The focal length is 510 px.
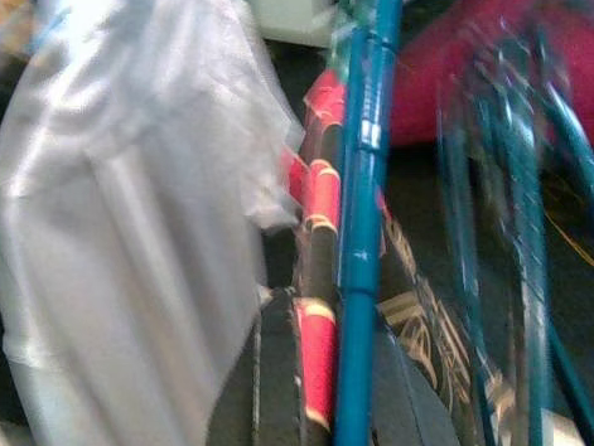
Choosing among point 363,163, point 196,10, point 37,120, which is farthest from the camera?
point 196,10

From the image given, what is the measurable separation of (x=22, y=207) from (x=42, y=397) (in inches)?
5.48

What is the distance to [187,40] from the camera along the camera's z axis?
18.13 inches

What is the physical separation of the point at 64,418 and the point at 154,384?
8.2 cm

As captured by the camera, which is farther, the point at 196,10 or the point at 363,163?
the point at 196,10

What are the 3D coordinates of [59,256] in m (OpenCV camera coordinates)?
(-0.164, 0.023, 0.342)

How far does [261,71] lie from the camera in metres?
0.60

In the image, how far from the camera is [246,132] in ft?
1.82

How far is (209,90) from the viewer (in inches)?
19.34

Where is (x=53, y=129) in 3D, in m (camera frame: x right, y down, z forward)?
(-0.161, -0.062, 0.328)

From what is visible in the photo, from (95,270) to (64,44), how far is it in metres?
0.16

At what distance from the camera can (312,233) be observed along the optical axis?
0.292 ft

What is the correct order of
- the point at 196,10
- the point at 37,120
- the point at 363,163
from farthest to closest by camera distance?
1. the point at 196,10
2. the point at 37,120
3. the point at 363,163

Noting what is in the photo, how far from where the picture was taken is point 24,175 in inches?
12.53

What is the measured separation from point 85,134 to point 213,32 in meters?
0.21

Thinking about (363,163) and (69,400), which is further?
(69,400)

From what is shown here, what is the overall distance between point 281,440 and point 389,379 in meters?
0.02

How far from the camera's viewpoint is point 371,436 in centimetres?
6.7

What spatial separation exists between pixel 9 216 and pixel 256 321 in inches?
11.58

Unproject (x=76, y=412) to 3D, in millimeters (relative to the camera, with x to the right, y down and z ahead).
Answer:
(-165, 142, 364)

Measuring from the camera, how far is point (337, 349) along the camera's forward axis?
77 millimetres

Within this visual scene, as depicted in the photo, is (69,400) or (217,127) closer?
(69,400)

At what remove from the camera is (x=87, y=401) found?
1.212 feet
